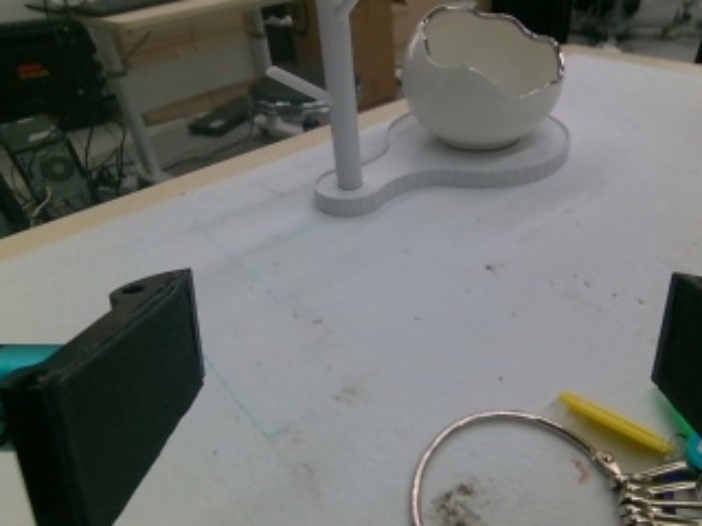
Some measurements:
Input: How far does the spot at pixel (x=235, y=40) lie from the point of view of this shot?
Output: Estimated at 2051 mm.
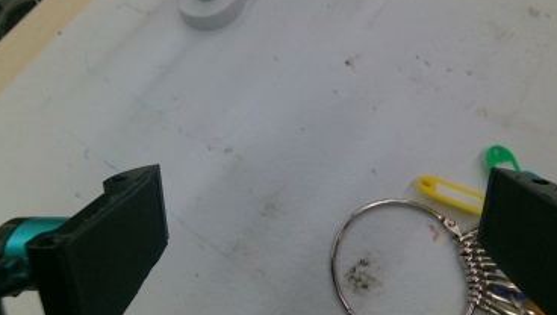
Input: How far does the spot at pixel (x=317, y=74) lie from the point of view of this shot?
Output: Estimated at 255 mm.
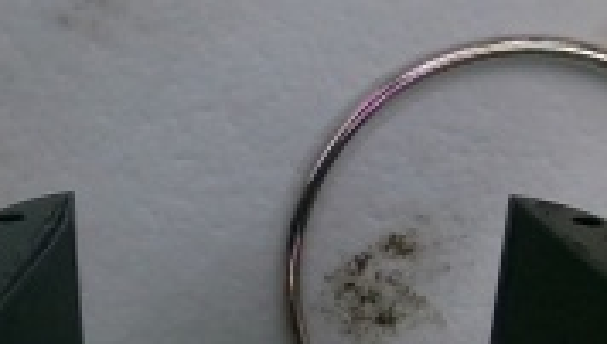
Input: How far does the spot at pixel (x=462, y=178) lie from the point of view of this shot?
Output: Estimated at 138 mm.
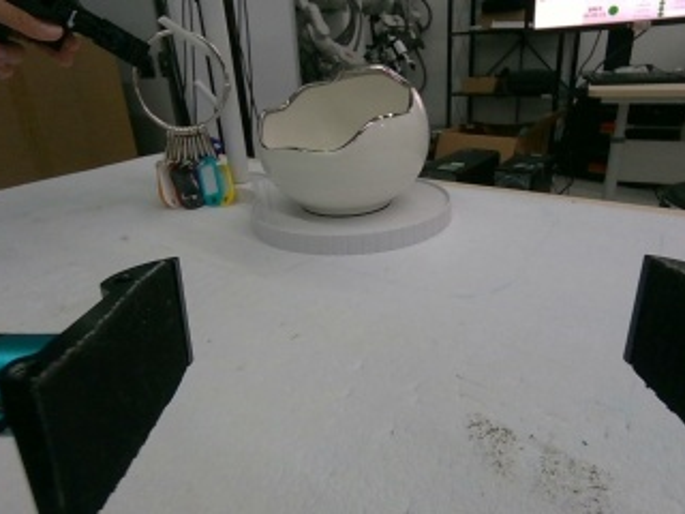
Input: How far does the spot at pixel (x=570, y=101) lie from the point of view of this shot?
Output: Estimated at 2452 mm.
